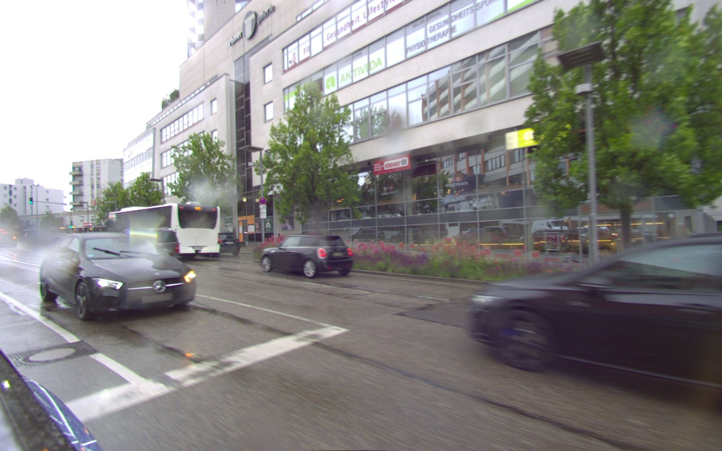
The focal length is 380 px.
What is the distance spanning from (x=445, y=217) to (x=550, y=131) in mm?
10984

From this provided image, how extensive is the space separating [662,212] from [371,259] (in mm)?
12786

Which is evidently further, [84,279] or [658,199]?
[658,199]

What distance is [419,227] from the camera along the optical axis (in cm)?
2633

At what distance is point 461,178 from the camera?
22677 mm

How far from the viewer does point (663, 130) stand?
38.5 feet

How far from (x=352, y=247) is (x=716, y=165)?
399 inches

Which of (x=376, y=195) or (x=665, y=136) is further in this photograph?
(x=376, y=195)

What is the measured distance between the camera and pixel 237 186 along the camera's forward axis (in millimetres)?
42658

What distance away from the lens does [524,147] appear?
20.2 meters

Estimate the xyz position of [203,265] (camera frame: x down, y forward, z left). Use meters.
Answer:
(2.05, 19.02, 7.71)

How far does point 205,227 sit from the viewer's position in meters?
19.0

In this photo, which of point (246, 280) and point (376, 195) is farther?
point (376, 195)

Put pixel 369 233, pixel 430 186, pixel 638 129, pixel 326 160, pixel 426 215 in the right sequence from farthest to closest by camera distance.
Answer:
pixel 430 186, pixel 369 233, pixel 426 215, pixel 326 160, pixel 638 129

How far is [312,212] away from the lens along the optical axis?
27.5 m

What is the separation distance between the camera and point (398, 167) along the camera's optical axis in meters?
24.1

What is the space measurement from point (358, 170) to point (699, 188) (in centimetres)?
1766

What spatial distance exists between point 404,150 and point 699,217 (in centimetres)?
1435

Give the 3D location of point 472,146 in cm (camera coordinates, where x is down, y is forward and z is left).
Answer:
(-471, 2320, -722)

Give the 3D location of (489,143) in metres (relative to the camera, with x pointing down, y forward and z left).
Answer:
(-4.67, 22.25, -7.92)

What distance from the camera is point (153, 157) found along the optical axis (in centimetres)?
5737

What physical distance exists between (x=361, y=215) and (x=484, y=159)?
7.97m

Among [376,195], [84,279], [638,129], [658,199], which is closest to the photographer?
[84,279]
